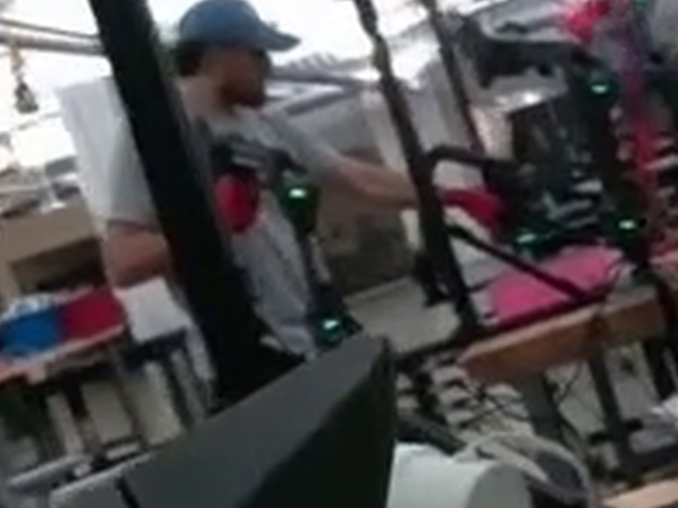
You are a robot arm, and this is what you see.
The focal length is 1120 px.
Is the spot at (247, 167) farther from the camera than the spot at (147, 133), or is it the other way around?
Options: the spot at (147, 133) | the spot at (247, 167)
the spot at (247, 167)
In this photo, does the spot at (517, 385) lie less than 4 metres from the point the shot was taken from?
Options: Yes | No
Yes
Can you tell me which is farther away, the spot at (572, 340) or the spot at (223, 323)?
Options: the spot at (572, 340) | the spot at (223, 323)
the spot at (572, 340)
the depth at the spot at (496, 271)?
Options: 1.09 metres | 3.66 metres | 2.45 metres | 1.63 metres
2.45 metres
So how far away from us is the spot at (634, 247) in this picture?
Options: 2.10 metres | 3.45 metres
2.10 metres
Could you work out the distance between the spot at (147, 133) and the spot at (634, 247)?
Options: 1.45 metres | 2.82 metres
1.45 metres
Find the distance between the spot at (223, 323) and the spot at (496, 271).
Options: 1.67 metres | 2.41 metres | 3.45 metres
1.67 metres
